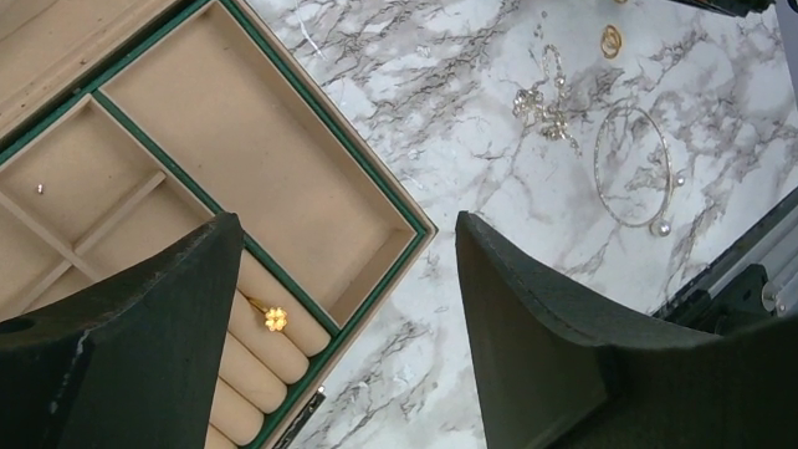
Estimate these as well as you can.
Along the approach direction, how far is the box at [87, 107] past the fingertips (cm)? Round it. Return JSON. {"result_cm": 7}
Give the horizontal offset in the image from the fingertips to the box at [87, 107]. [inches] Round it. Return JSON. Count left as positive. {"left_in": 4}
